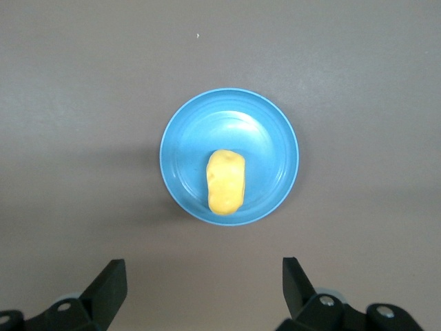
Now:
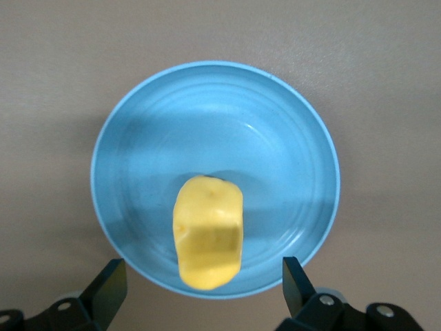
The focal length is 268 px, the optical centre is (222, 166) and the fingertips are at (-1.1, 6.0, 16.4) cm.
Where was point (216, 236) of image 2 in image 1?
[230, 180]
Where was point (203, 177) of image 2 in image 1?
[223, 150]
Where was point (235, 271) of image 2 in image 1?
[240, 202]
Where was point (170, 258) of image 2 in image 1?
[201, 204]
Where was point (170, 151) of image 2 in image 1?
[204, 137]
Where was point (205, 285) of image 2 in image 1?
[223, 210]
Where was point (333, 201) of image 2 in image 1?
[295, 166]
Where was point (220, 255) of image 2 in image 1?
[232, 192]
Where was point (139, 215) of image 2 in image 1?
[184, 175]
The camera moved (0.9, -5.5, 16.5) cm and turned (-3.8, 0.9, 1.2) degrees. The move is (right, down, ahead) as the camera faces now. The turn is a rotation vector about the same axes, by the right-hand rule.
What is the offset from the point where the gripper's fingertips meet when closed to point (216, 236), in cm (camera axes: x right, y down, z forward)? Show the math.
Match in image 1: (230, 180)
Lens distortion: small
With the camera's turn undone = (230, 180) rotated by (3.8, -0.9, -1.2) degrees = (226, 162)
Disparity in y = 162 - 236 = -74 px
Pixels from centre = 162 - 166 = -4 px
Depth = (focal length * move down - pixels from centre * move ahead) / disparity = (268 * (-5.5) - (-4) * 16.5) / (-74) = (-1474 - (-66)) / (-74) = -1408 / (-74) = 19.0 cm
Right of the camera = (x - centre x) * depth / focal length = (216 - 222) * 19.0 / 268 = -0.4 cm
Down from the camera = (y - centre y) * depth / focal length = (236 - 166) * 19.0 / 268 = 5.0 cm
Offset = (right, down, depth) - fingertips = (-0.4, 5.0, 19.0) - (-1.1, 6.0, 16.4) = (0.7, -1.0, 2.6) cm
Between the fingers? no
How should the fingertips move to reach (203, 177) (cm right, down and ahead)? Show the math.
Match in image 1: (223, 150)
Lens distortion: small
With the camera's turn undone = (223, 150) rotated by (3.8, -0.9, -1.2) degrees = (218, 132)
Disparity in y = 132 - 177 = -45 px
Pixels from centre = 132 - 166 = -34 px
Depth = (focal length * move down - pixels from centre * move ahead) / disparity = (268 * (-5.5) - (-34) * 16.5) / (-45) = (-1474 - (-561)) / (-45) = -913 / (-45) = 20.3 cm
Right of the camera = (x - centre x) * depth / focal length = (203 - 222) * 20.3 / 268 = -1.4 cm
Down from the camera = (y - centre y) * depth / focal length = (177 - 166) * 20.3 / 268 = 0.8 cm
Offset = (right, down, depth) - fingertips = (-1.4, 0.8, 20.3) - (-1.1, 6.0, 16.4) = (-0.3, -5.2, 3.9) cm
Between the fingers? no
